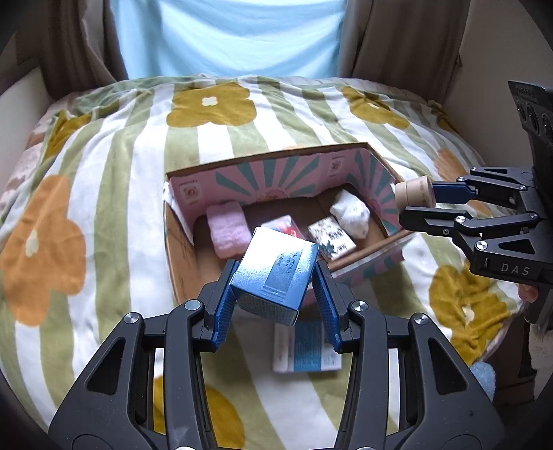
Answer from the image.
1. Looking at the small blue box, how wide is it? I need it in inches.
Close to 1.4 inches.
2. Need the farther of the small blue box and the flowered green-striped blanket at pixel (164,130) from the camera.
I think the flowered green-striped blanket.
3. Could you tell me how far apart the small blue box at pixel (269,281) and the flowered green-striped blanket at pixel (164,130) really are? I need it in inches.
Looks like 19.3 inches.
